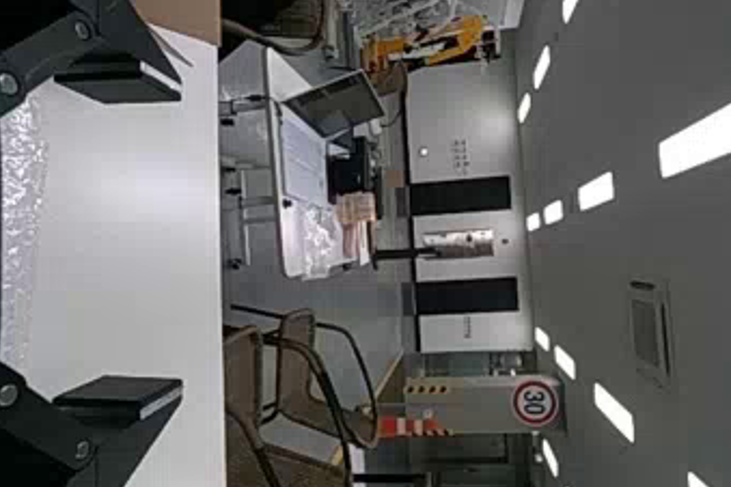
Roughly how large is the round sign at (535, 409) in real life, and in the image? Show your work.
Physical span: about 42.3 cm
Edges: (535, 382), (535, 425)
Span in pixels = 425 - 382 = 43 px
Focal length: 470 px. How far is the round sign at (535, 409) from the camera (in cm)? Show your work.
Depth = focal length * physical span / span in pixels = 470 * 42.3 / 43 = 462.3 cm
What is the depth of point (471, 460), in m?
8.542
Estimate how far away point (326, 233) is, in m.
1.498
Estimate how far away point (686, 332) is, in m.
3.273
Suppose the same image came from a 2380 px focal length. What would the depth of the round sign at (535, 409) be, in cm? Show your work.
Depth = focal length * physical span / span in pixels = 2380 * 42.3 / 43 = 2341.3 cm
